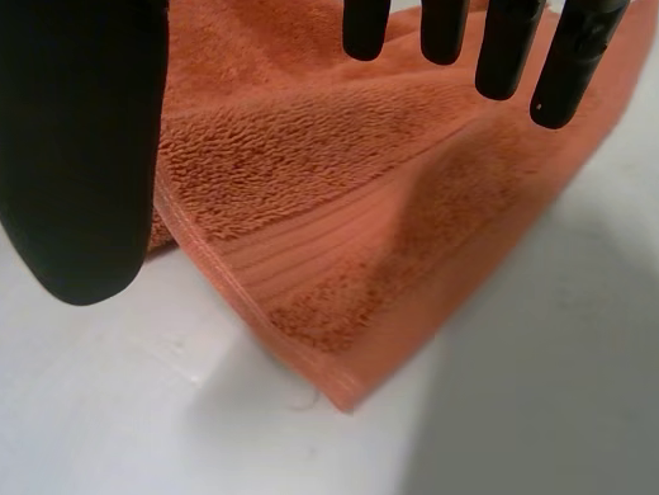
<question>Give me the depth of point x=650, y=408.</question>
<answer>Roughly 122 mm from the viewpoint.</answer>
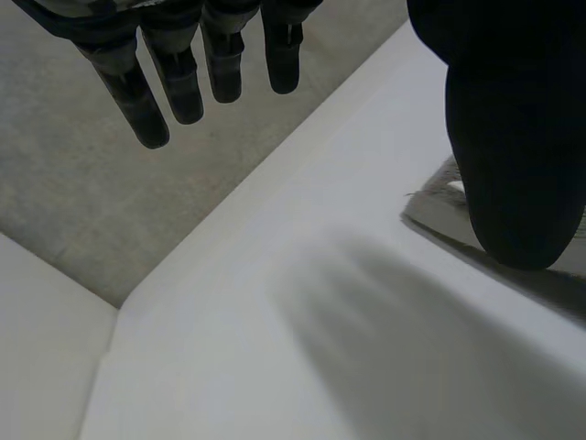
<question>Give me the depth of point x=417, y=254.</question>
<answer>Roughly 244 mm from the viewpoint.</answer>
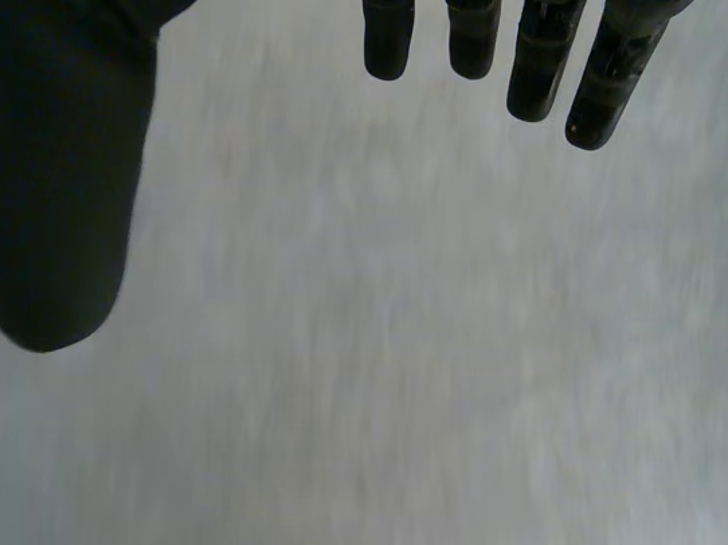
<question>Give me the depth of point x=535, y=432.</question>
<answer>Roughly 819 mm from the viewpoint.</answer>
